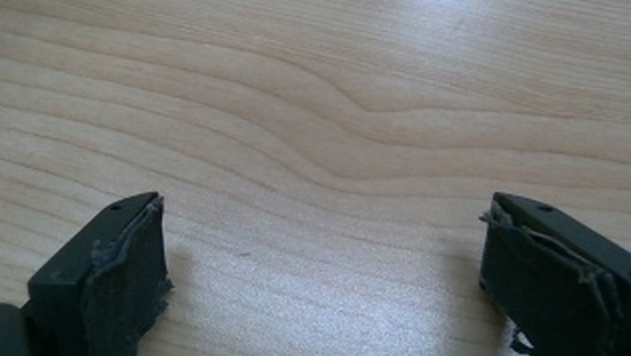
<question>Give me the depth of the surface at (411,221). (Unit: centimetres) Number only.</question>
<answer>12</answer>
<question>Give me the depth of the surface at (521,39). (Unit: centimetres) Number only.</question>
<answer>15</answer>
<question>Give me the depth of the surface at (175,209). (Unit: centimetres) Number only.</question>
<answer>11</answer>
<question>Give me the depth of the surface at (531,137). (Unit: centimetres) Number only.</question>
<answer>13</answer>
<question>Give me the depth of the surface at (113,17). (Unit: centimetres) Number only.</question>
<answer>15</answer>
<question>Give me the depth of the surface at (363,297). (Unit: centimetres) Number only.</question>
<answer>11</answer>
